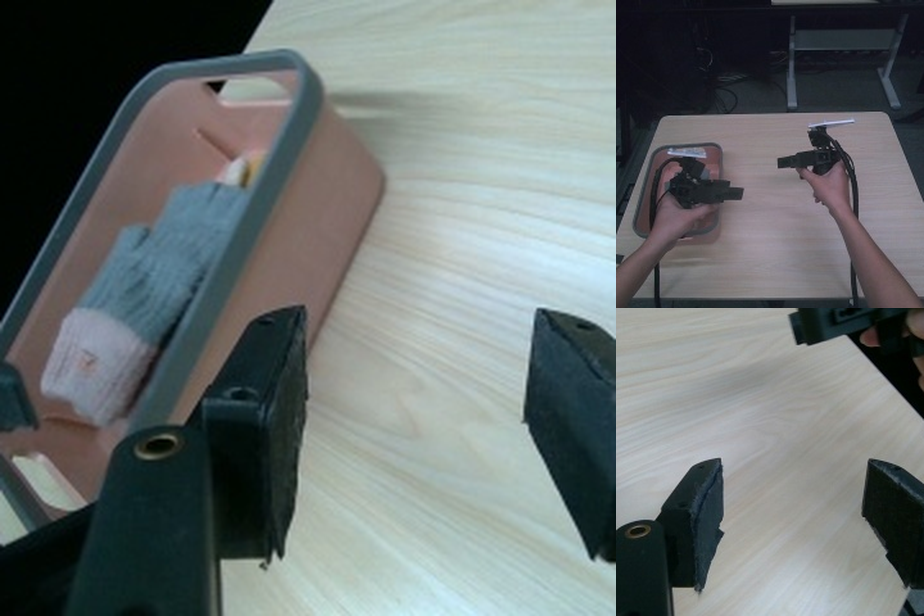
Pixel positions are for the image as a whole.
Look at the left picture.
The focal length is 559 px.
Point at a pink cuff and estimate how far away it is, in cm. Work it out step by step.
Pixel: (98, 360)
Opposite edges: (74, 407), (117, 322)
Size in pixels = √((117 - 74)² + (407 - 322)²) = 95 px
Real size ≈ 5.3 cm
Depth = focal length · real size / size in pixels = 559 · 5.3 / 95 = 31.2 cm
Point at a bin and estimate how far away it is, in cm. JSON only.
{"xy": [327, 206], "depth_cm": 30.2}
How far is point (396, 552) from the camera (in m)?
0.251
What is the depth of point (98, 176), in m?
0.385
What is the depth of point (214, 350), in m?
0.262
